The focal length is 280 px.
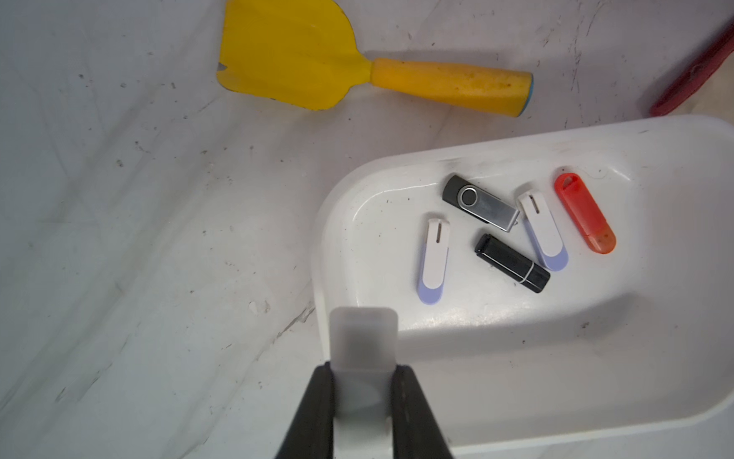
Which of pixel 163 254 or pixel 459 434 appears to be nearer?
pixel 459 434

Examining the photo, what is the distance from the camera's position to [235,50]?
0.599 ft

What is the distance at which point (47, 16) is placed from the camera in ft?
0.651

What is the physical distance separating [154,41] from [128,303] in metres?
0.187

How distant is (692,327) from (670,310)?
0.058 ft

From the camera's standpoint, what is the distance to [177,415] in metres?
0.239

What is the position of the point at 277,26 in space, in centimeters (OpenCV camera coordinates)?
(-5.8, -12.4, 18.0)

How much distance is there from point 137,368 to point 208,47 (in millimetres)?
244

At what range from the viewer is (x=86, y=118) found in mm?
208

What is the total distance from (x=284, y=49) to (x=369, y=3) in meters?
0.068

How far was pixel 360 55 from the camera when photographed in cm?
19.3

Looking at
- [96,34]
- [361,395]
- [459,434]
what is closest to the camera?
[361,395]

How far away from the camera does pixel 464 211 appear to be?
20.7cm

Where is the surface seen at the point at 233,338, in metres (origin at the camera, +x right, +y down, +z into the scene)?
(-0.108, 0.082, 0.229)

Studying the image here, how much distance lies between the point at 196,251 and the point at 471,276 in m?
0.214

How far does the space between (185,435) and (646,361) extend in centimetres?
36.7

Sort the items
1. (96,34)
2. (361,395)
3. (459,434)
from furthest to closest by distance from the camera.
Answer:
(96,34)
(459,434)
(361,395)

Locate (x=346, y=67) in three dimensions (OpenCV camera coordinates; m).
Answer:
(-0.014, -0.105, 0.191)

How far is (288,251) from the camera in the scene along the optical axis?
8.61 inches

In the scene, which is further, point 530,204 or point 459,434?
point 530,204

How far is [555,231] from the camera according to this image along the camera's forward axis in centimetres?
20.6

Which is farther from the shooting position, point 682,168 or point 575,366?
point 575,366

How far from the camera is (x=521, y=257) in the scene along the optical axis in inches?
8.15
